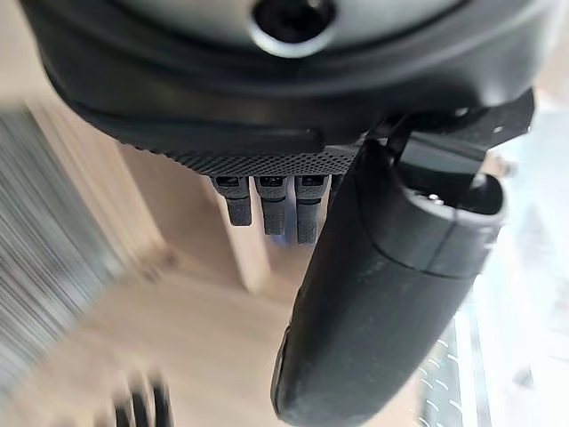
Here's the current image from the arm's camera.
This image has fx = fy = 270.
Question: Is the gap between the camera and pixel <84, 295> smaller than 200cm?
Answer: yes

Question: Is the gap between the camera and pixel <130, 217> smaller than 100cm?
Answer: yes

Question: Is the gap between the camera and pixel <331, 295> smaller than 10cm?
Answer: yes

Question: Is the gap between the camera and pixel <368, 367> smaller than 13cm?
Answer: yes

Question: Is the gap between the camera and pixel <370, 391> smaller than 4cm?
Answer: no

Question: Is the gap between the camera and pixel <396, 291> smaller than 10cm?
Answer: yes

